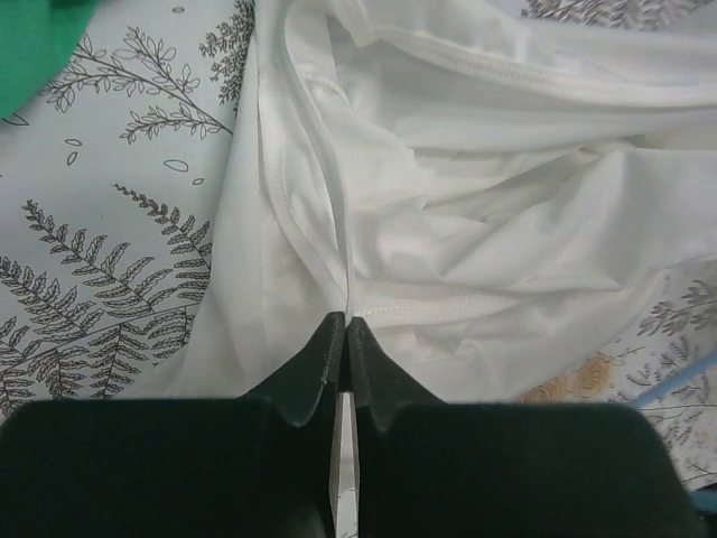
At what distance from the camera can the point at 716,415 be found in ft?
1.052

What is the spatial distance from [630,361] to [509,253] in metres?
0.162

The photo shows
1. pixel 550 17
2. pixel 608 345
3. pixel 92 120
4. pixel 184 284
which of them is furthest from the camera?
pixel 608 345

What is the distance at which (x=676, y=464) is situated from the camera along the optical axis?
0.315m

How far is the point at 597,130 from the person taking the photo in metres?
0.173

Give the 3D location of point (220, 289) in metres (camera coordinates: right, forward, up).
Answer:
(-0.049, 0.164, -0.006)

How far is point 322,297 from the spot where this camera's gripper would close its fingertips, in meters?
0.030

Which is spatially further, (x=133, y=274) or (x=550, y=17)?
(x=550, y=17)

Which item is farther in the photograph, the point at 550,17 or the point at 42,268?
the point at 550,17

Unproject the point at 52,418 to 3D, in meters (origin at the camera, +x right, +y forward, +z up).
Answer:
(-0.022, 0.032, -0.011)

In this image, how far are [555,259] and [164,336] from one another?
162mm

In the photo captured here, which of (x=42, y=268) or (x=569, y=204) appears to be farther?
(x=569, y=204)

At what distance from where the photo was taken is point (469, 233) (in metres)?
0.186

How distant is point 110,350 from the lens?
0.548 ft

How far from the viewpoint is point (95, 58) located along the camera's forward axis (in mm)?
147

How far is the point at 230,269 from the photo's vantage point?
16.3cm

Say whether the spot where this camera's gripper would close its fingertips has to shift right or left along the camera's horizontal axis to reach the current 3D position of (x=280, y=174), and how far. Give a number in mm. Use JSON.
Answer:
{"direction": "left", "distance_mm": 24}

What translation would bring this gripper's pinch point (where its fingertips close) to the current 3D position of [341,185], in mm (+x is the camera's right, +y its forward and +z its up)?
(-2, 13, 50)

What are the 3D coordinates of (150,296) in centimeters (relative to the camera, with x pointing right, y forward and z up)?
(-7.7, 16.8, -0.9)

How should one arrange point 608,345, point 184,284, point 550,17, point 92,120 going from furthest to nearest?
point 608,345, point 550,17, point 184,284, point 92,120

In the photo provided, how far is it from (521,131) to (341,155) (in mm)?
72

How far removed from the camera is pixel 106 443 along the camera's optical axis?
3.1cm

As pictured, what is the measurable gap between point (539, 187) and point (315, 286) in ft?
0.368

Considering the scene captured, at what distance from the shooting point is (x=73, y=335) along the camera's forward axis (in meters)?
0.161

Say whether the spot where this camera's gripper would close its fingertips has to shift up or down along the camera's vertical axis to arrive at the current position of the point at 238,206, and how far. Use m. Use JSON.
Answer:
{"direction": "up", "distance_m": 0.042}

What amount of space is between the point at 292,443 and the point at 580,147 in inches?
7.43

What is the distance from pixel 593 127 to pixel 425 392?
144mm
